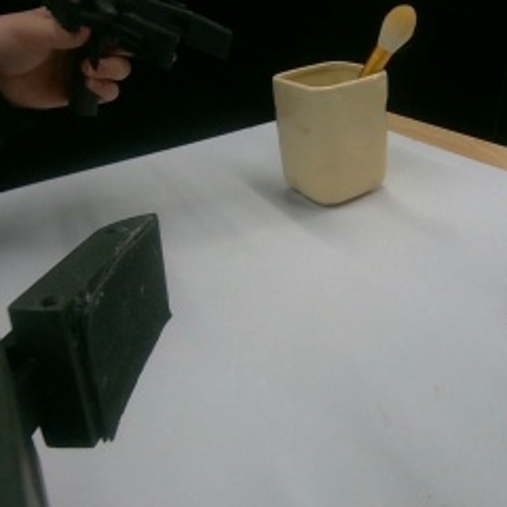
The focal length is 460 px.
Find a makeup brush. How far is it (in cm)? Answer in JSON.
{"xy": [400, 22], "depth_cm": 36.8}
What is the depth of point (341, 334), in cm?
28.8
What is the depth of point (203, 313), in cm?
31.7
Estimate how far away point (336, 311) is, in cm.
30.6
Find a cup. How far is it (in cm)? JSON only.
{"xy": [328, 100], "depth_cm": 37.0}
